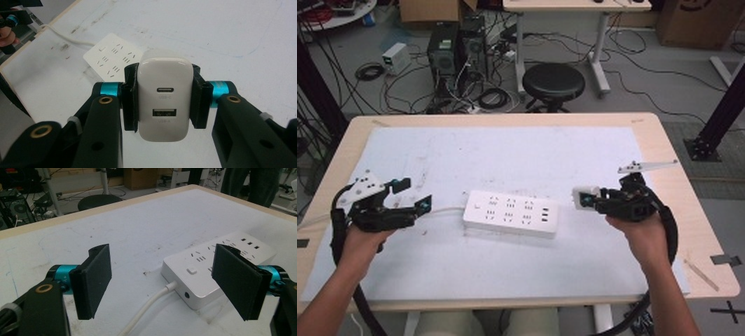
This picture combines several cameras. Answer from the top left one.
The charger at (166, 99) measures 3.3 cm across.
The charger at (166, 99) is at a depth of 9.6 cm.
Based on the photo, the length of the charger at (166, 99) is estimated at 6.1 cm.
